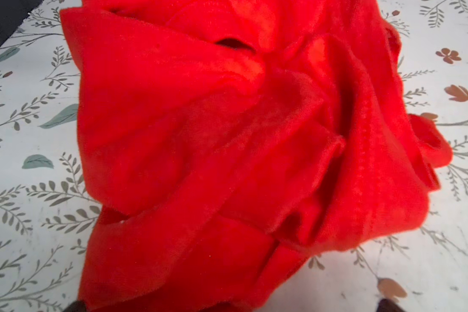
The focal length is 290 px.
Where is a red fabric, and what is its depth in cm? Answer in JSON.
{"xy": [257, 153], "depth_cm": 8.9}
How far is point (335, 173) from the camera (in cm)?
9.5
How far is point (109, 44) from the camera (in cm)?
13.4
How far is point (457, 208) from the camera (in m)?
0.15
